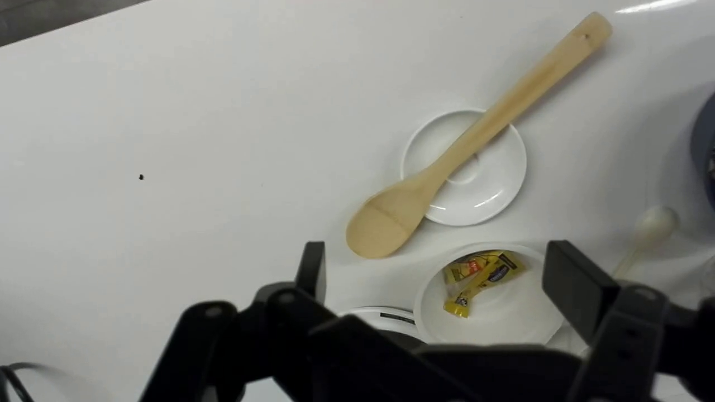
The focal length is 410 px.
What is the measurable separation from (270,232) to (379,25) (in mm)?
243

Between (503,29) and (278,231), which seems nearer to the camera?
(503,29)

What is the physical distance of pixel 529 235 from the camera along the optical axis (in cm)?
44.3

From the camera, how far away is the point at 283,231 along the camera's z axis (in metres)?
0.458

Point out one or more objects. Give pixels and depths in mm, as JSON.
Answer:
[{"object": "white bowl", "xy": [520, 318], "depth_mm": 470}, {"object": "wooden spoon", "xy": [486, 134], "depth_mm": 379}, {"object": "white saucer", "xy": [494, 181], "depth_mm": 409}]

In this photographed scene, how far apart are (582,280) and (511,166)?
28.4 cm

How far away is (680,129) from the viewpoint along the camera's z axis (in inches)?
15.38

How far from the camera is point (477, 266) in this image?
444mm

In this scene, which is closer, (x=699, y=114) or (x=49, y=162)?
(x=699, y=114)

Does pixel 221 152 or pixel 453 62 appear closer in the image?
pixel 453 62

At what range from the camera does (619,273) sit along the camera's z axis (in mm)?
456

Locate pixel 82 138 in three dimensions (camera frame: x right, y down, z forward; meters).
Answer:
(-0.288, -0.067, 0.426)

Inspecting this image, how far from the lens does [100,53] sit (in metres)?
0.391

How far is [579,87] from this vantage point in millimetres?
380

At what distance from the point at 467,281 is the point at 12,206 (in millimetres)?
523

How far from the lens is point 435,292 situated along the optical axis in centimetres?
47.5

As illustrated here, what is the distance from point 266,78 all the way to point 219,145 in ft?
0.284

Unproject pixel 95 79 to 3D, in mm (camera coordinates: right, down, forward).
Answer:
(-258, -122, 401)
